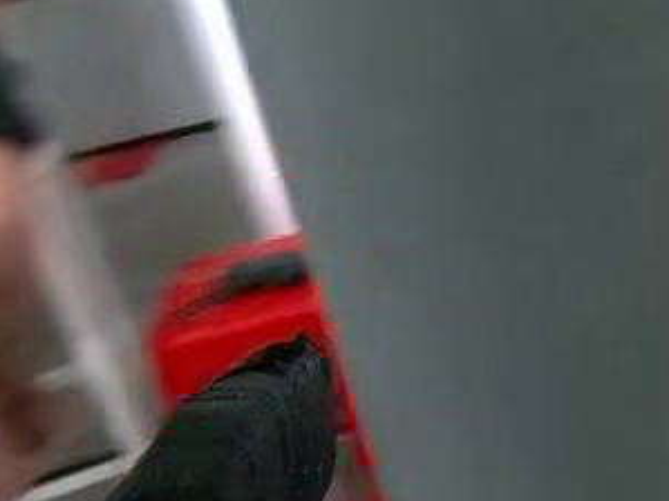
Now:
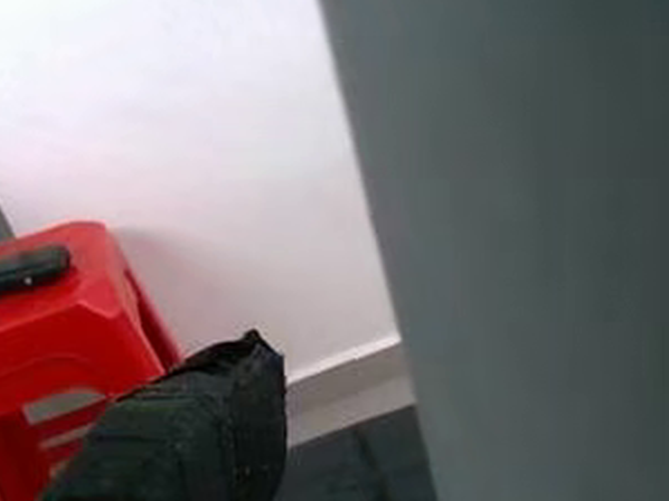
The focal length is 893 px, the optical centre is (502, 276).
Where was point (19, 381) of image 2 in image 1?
hidden
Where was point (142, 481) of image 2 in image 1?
on the gripper
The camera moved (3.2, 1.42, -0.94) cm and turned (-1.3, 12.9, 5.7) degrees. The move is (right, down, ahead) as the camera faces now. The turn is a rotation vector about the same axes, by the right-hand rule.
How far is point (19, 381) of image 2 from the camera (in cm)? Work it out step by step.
Match in image 1: hidden, so can't triangulate
Estimated depth: about 91.7 cm
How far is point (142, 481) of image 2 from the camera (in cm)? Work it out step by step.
Match in image 1: it moves with the camera, so can't triangulate
Estimated depth: about 7.1 cm
